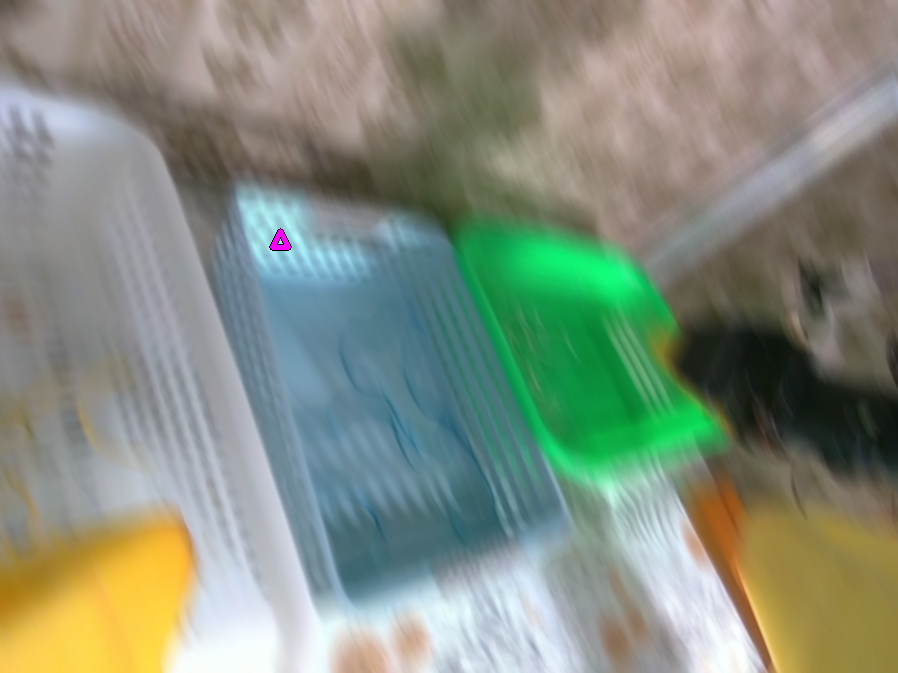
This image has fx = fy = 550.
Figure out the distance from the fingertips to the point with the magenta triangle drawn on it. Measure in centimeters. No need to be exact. Roughly 39 cm
